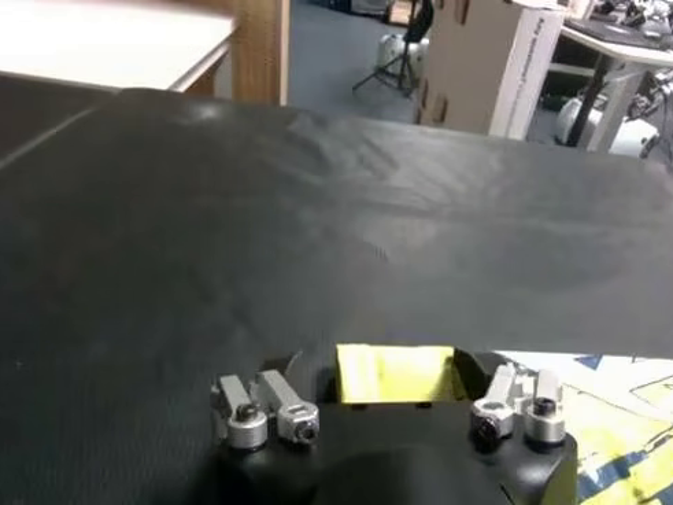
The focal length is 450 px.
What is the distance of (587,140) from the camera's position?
2.569 m

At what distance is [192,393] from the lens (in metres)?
0.225

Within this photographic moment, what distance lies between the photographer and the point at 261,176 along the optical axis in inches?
15.90

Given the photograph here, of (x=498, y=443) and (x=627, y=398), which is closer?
(x=498, y=443)

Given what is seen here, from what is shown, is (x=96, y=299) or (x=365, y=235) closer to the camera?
(x=96, y=299)

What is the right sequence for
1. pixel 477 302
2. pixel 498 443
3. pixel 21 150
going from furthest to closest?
pixel 21 150 > pixel 477 302 > pixel 498 443

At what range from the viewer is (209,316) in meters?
0.266

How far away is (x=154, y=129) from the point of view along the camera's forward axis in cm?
45.5

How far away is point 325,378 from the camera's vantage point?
9.84 inches

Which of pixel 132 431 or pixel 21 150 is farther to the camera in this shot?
pixel 21 150

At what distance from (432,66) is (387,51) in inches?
85.70

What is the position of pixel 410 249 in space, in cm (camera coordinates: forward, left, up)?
(34.1, -5.7, 0.3)

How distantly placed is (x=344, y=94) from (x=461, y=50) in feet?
6.101

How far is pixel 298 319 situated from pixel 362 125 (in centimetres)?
31.5

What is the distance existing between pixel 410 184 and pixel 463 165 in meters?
0.084

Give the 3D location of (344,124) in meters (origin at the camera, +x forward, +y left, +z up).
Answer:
(0.517, -0.010, 0.146)

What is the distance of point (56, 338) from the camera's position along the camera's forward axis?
243 mm

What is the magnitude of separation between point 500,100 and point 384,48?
9.069 feet

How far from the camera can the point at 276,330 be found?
0.263 metres

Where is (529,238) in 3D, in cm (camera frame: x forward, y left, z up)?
(37.1, -16.4, 1.2)

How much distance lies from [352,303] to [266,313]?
54 mm

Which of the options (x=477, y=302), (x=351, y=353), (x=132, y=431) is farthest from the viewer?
(x=477, y=302)

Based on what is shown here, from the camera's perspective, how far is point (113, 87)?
0.535 metres
